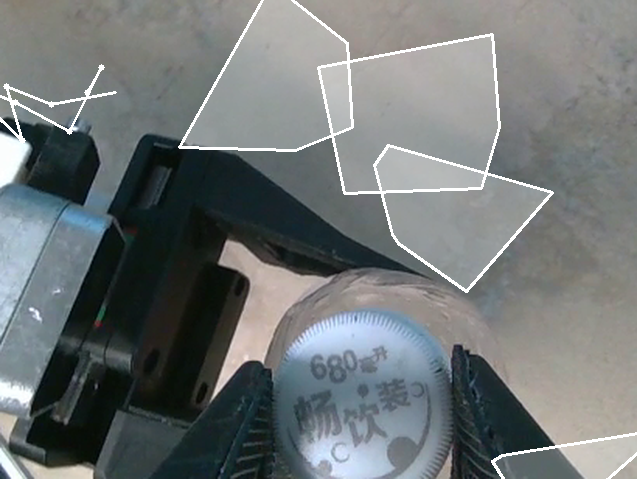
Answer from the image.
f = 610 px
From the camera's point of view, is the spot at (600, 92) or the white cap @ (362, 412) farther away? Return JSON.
{"result": "spot at (600, 92)"}

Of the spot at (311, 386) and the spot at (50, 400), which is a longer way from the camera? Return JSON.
{"result": "spot at (50, 400)"}

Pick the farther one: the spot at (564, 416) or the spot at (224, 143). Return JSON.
{"result": "spot at (224, 143)"}

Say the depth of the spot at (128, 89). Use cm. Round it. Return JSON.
{"result_cm": 43}

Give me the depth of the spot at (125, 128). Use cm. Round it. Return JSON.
{"result_cm": 42}

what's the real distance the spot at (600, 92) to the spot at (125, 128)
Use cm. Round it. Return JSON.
{"result_cm": 31}

